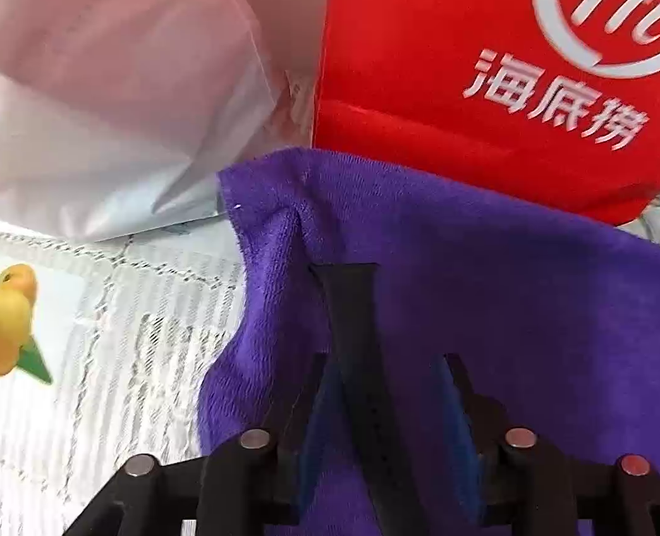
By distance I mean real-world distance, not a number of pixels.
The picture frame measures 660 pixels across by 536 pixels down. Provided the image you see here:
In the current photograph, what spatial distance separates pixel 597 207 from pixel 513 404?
5.29 inches

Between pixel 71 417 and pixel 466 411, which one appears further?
pixel 71 417

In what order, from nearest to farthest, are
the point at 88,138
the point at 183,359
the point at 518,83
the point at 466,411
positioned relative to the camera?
the point at 466,411 < the point at 88,138 < the point at 518,83 < the point at 183,359

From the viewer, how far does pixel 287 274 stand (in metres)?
0.154

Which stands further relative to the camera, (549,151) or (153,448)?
(549,151)

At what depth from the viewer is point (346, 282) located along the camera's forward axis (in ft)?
0.591

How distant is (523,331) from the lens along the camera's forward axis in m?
0.184

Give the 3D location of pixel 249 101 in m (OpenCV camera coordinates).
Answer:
(-0.041, -0.080, 0.174)

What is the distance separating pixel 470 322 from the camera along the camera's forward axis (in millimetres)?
183

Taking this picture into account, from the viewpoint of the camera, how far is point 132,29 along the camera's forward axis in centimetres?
9.6

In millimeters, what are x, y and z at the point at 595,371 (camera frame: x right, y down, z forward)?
(149, 61, 177)

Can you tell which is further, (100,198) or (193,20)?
(100,198)

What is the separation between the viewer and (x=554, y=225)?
0.601ft

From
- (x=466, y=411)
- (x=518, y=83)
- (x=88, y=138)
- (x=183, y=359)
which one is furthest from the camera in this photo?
(x=183, y=359)

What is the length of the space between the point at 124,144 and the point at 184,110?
28 millimetres

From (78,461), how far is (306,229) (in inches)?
6.11

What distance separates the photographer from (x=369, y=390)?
6.45 inches

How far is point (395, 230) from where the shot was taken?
0.606 feet

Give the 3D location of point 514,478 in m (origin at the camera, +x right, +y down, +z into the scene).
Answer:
(0.037, 0.045, 0.066)

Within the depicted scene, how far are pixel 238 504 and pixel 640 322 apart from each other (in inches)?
10.04

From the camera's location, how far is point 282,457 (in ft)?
0.247

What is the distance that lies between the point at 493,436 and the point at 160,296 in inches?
6.23

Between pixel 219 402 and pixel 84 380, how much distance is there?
85mm
